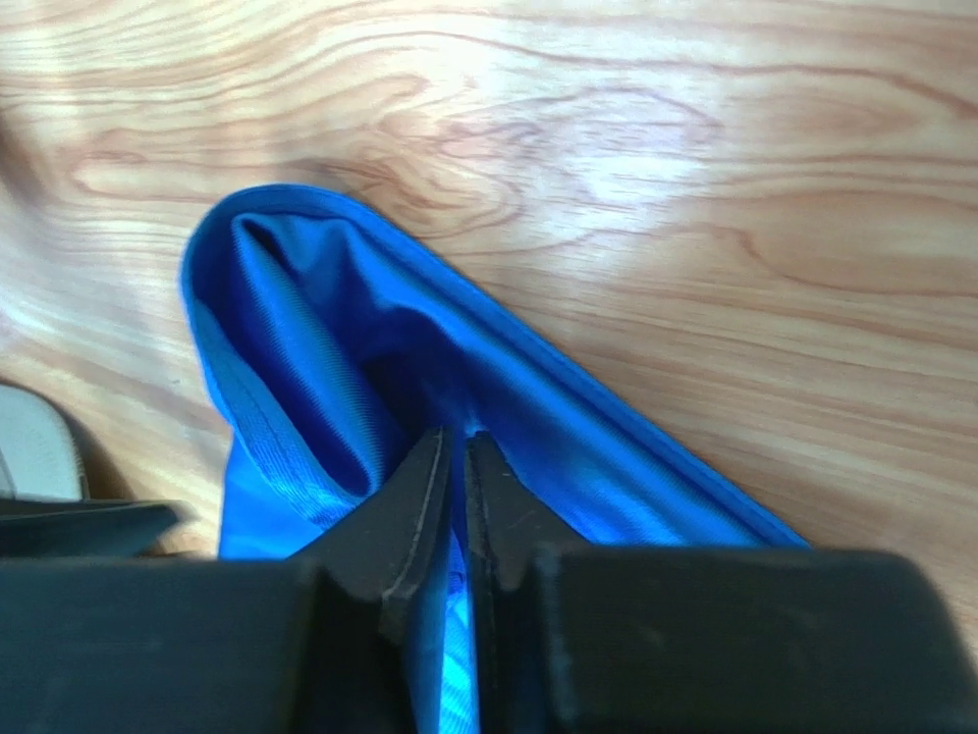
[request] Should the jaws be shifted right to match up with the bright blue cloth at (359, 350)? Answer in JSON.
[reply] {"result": false}
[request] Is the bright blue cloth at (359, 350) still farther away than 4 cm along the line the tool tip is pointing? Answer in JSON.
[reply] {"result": false}
